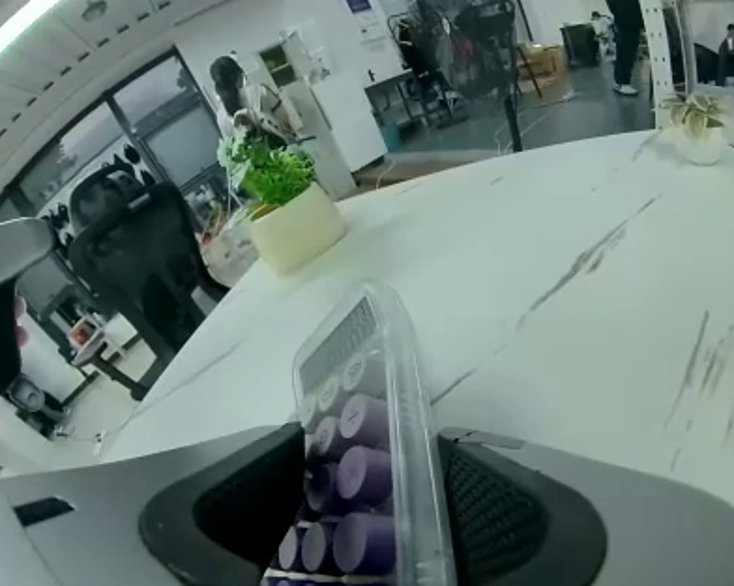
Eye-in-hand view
The spot at pixel (141, 120) and the spot at pixel (448, 206) differ in depth, and the closer of them is the spot at pixel (448, 206).
The actual distance between the spot at pixel (517, 264) and the spot at pixel (118, 278) is close to 964 millimetres.
The extra depth of the spot at pixel (379, 96) over the spot at pixel (118, 278) is 2259 millimetres.
In the real scene, the spot at pixel (141, 120) and the spot at pixel (416, 266) are separated by 3782 millimetres, point to point.
The camera sees the spot at pixel (517, 264) at a depth of 190 millimetres.
Relative to the camera, the spot at pixel (416, 266) sits at a depth of 243 millimetres.
The spot at pixel (272, 405) has a depth from the camera of 193 millimetres.
